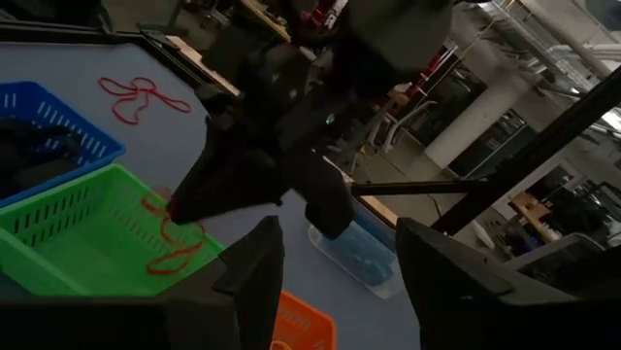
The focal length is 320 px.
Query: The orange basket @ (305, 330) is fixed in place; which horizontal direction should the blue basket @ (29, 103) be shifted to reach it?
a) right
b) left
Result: a
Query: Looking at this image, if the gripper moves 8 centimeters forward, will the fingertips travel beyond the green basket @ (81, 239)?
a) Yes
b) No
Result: b
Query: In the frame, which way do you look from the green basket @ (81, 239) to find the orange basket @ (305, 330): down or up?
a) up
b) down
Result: b
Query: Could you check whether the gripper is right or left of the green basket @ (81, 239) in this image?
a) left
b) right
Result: b
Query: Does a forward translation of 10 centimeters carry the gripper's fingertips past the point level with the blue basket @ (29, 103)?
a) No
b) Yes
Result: a
